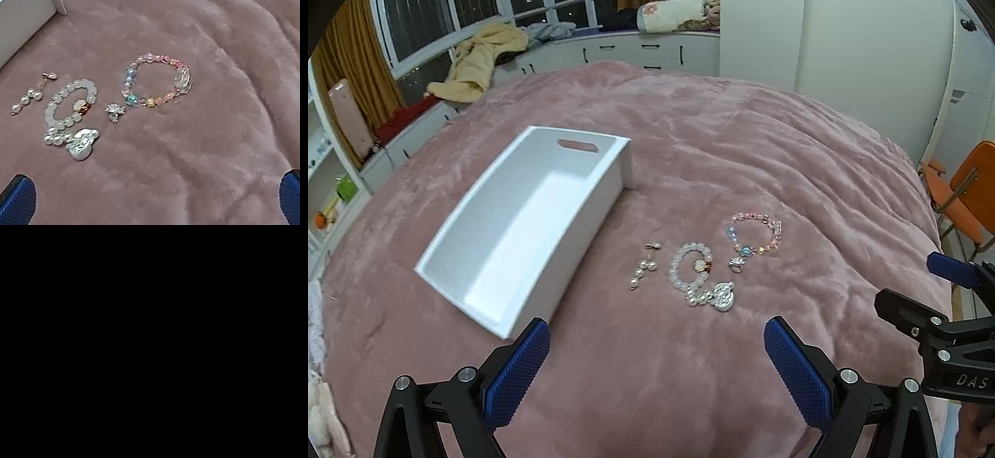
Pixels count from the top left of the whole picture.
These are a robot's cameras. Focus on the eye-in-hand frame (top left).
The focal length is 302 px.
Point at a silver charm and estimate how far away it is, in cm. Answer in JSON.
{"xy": [83, 144], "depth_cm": 29.9}
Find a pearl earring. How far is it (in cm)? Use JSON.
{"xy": [32, 95], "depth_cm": 35.3}
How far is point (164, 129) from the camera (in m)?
0.298
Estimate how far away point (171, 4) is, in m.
0.412
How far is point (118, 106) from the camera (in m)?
0.323
